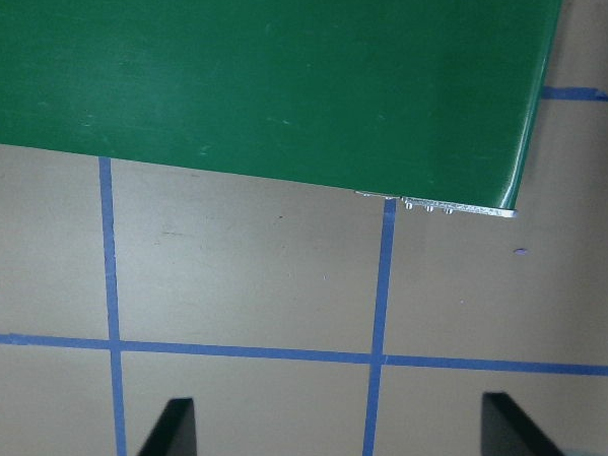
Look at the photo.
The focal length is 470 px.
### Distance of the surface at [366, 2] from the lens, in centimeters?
Close to 30.0 cm.

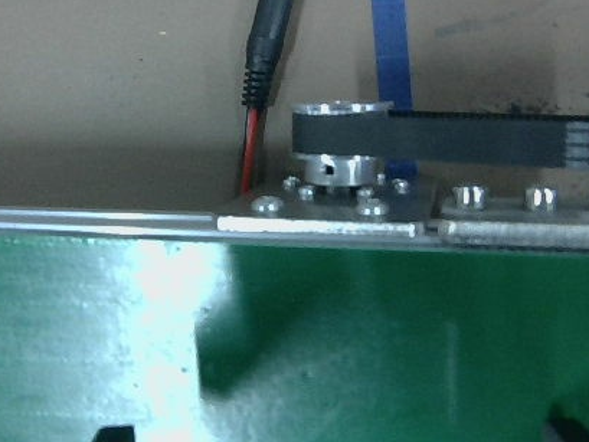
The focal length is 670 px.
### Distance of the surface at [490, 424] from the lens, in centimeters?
Close to 14.9 cm.

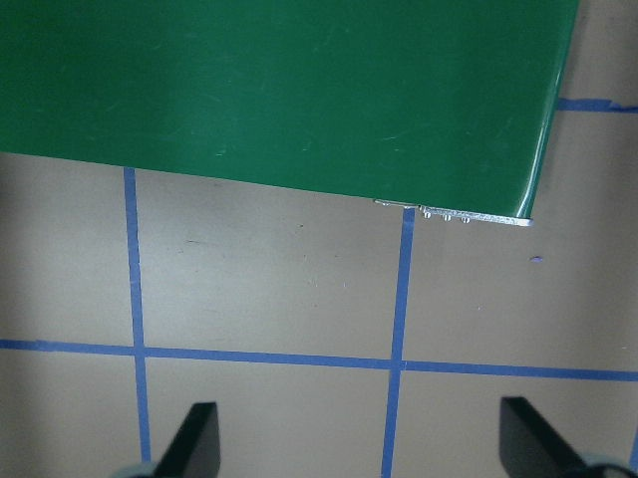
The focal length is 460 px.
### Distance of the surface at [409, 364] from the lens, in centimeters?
Close to 43.7 cm.

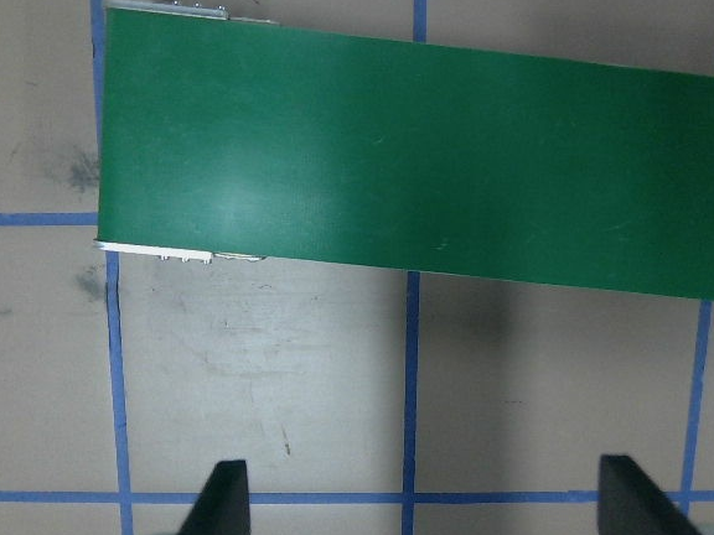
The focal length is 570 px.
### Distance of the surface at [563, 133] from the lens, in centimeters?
Close to 38.1 cm.

